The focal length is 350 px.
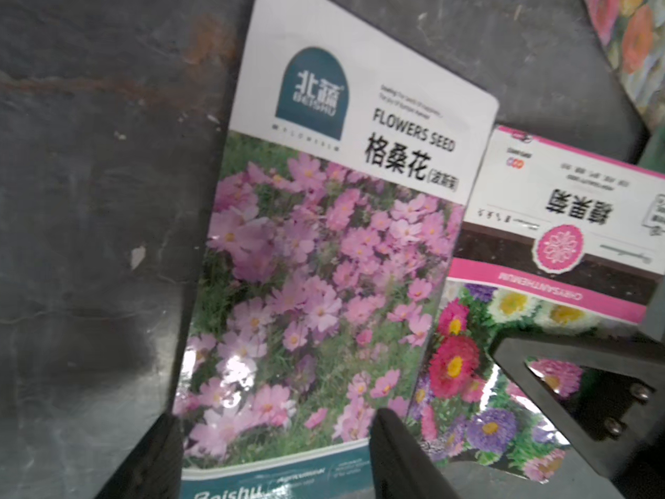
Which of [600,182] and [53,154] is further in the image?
[600,182]

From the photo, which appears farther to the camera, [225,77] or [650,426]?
[650,426]

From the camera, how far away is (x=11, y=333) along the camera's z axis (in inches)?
3.06

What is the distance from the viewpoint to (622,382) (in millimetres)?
203

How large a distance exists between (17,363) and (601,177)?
234 millimetres

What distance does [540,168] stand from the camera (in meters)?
0.18

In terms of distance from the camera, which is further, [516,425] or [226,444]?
[516,425]

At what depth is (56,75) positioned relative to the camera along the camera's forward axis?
0.234 feet

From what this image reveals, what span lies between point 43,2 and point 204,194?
55mm

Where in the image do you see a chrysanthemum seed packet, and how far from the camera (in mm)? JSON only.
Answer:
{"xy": [549, 236], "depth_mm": 184}

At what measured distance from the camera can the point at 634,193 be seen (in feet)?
0.62

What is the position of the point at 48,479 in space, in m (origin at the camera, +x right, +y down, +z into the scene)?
(-0.083, 0.063, 0.092)

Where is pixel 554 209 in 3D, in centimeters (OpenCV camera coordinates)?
(10.0, -1.8, 18.2)

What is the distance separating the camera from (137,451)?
73mm

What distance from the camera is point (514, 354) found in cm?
19.7

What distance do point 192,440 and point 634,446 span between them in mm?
214

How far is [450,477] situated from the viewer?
229 millimetres

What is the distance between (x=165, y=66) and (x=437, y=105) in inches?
3.95
